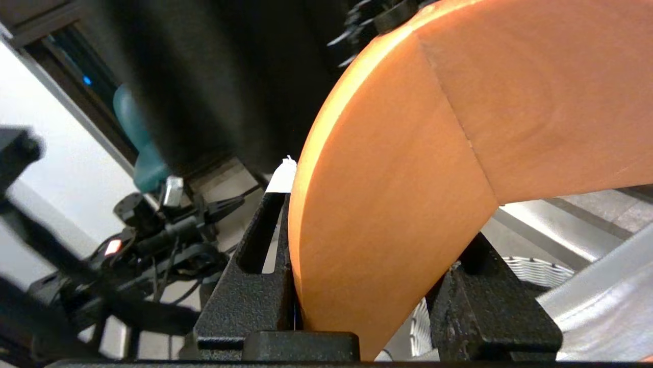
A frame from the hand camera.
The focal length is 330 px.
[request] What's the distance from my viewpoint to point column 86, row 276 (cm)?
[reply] Roughly 32.7 centimetres
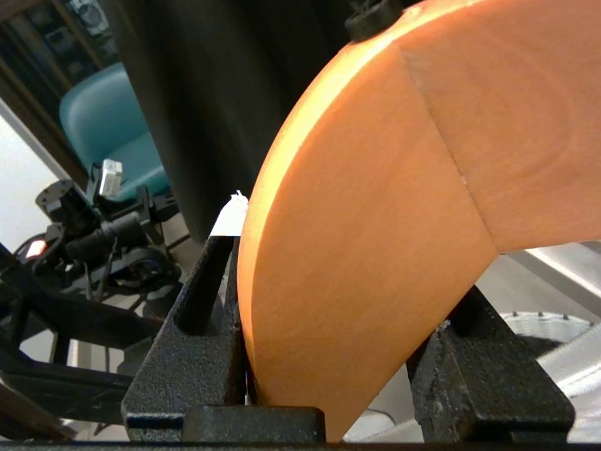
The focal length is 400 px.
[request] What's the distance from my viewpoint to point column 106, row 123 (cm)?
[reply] Roughly 134.7 centimetres
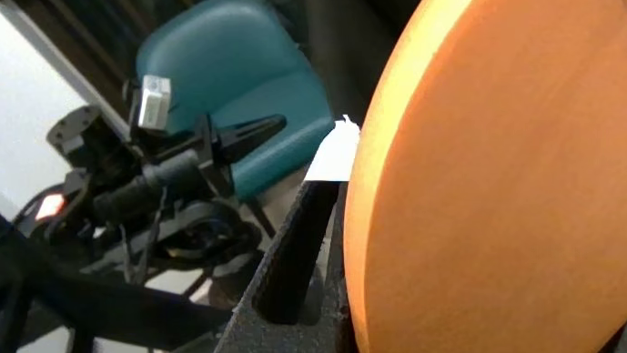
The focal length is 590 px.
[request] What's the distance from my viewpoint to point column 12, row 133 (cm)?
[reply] Roughly 156.5 centimetres
